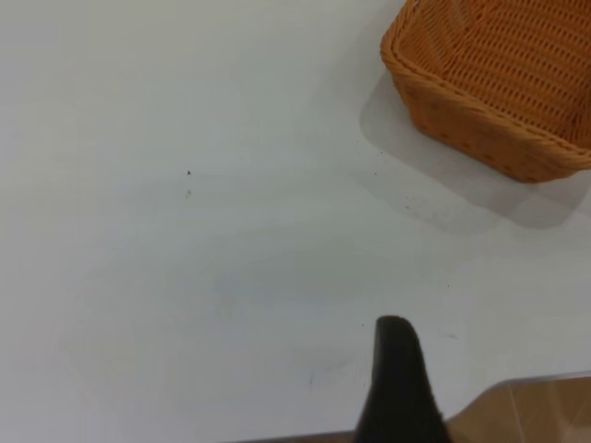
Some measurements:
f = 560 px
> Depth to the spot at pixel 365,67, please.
~561 millimetres
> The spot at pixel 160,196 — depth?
~505 millimetres
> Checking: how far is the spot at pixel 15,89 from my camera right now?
~564 millimetres
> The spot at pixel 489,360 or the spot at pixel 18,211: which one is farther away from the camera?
the spot at pixel 18,211
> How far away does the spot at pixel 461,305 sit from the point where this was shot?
~450 millimetres
